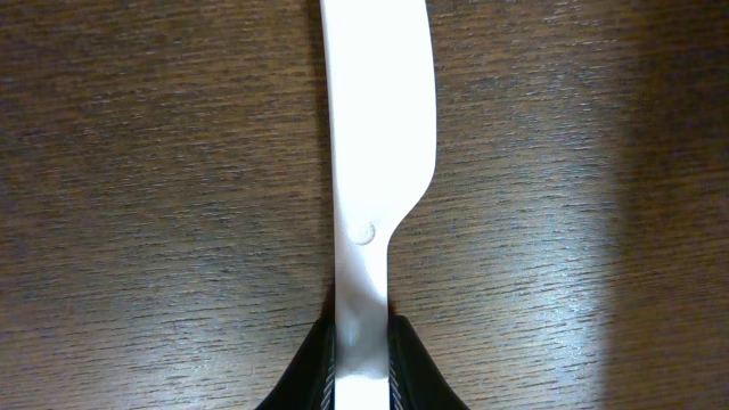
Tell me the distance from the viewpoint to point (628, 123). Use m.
0.08 meters from the camera.
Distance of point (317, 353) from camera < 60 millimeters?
no
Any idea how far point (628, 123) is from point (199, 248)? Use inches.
Looks like 4 inches.
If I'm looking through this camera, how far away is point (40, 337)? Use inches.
Roughly 4 inches.
